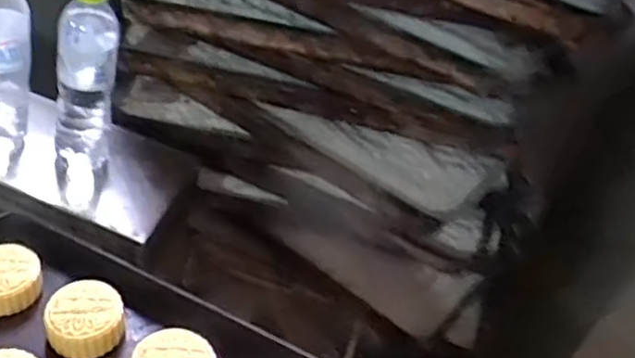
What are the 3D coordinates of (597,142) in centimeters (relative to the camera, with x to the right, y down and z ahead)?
(37.1, -5.4, 108.1)

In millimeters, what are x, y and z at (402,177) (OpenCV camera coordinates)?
(102, -4, 970)

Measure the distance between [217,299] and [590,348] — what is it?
608 mm

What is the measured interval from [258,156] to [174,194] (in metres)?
0.19

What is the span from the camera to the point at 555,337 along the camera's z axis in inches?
44.74

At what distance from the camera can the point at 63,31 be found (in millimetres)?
719

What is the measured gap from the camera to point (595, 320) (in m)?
1.10

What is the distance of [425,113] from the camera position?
97.1cm

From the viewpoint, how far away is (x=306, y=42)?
90.2cm

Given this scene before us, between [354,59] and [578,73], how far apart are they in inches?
12.14

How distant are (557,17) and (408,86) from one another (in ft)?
0.78

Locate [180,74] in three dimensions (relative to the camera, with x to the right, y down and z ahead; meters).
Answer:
(-0.186, -0.141, 0.948)

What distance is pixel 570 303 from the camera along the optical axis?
1112mm

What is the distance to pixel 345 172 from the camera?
38.01 inches

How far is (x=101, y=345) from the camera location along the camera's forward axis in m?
0.58

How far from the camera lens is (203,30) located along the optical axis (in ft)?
2.92
